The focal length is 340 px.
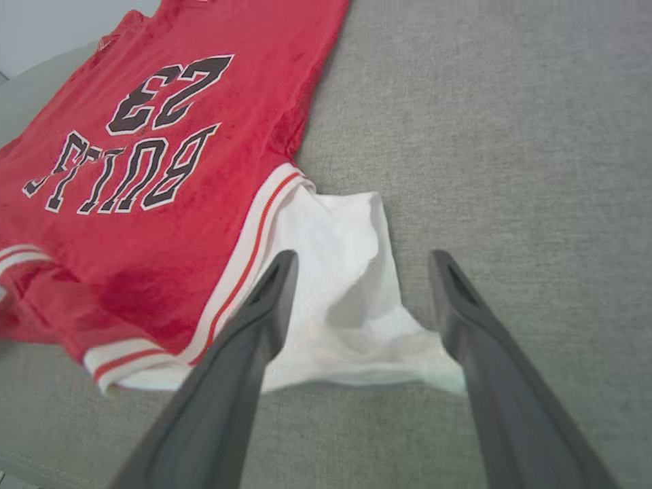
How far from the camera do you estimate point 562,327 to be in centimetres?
12.0

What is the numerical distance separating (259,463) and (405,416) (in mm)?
68

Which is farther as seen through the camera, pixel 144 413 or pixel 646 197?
pixel 144 413

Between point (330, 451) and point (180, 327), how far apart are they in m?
0.098

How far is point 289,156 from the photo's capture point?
196 mm

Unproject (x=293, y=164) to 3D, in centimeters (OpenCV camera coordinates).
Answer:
(-1.8, -4.6, 19.1)

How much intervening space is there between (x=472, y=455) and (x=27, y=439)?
9.44 inches

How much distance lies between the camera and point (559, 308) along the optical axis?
0.404 ft

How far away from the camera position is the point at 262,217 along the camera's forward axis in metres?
0.176

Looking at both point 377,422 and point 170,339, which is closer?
point 377,422

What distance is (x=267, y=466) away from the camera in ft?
0.476

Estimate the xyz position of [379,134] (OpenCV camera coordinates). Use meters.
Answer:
(0.031, -0.063, 0.185)

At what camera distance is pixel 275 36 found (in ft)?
0.888

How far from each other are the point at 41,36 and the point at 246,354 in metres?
1.004

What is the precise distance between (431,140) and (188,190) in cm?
14.9

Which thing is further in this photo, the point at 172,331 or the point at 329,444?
the point at 172,331

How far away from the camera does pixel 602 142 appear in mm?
142

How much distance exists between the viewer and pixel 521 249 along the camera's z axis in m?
0.136

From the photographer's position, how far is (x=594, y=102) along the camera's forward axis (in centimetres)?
15.1

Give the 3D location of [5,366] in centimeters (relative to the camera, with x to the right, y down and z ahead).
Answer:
(-20.4, 7.8, 22.0)

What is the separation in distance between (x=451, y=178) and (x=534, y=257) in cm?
5.3
